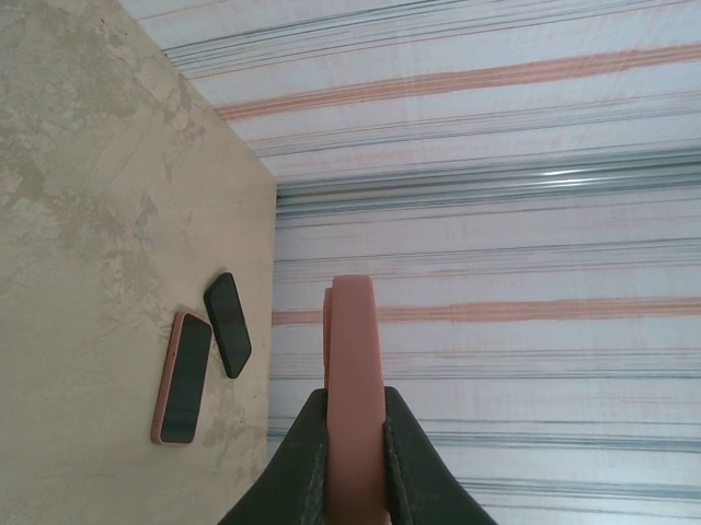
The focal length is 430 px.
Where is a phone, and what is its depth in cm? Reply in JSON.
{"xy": [179, 401], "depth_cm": 48.9}
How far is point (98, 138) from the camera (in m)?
0.402
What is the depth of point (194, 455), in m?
0.531
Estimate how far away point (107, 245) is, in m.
0.408
